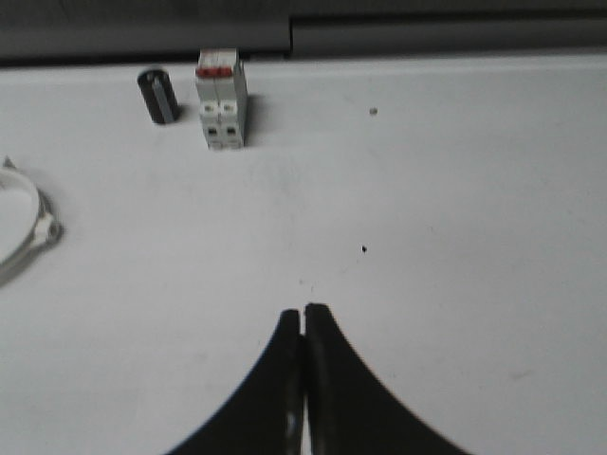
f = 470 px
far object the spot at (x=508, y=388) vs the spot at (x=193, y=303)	the spot at (x=193, y=303)
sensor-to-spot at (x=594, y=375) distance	0.309 metres
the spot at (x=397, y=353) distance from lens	0.325 metres
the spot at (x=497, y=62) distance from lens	0.527 metres
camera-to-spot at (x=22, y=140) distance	0.478 metres
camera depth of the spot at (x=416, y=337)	0.331 metres
